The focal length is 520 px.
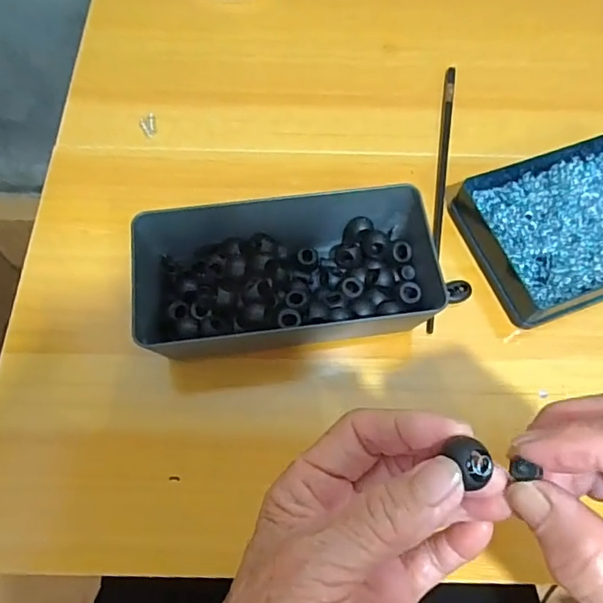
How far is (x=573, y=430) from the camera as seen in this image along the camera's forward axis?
0.558 feet

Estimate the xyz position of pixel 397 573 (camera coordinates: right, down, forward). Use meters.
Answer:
(0.040, 0.112, 0.216)

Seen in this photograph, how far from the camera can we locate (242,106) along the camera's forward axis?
1.423 ft

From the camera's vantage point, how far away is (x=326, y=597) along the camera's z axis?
165mm

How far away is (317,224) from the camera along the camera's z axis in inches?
14.30

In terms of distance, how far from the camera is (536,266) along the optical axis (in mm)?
357

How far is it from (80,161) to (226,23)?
19.8 cm

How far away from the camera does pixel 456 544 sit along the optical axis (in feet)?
0.695

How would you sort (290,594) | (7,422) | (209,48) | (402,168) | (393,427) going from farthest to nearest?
(209,48) → (402,168) → (7,422) → (393,427) → (290,594)

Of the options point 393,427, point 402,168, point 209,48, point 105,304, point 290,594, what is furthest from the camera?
point 209,48

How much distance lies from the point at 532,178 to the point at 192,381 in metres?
0.286

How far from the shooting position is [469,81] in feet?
1.537

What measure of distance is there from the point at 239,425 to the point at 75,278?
0.157 m

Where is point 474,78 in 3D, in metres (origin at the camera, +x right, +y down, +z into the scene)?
(0.156, -0.200, 0.471)

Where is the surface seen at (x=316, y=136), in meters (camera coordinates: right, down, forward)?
(0.012, -0.132, 0.421)

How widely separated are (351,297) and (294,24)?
0.970 feet

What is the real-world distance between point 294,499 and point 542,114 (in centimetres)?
38.2

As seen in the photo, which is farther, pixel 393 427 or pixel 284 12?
pixel 284 12

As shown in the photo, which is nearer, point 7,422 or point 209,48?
point 7,422

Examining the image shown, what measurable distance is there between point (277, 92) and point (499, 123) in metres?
0.186

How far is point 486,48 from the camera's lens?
1.607ft

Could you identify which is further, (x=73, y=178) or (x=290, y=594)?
(x=73, y=178)

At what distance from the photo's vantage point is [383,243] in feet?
1.130
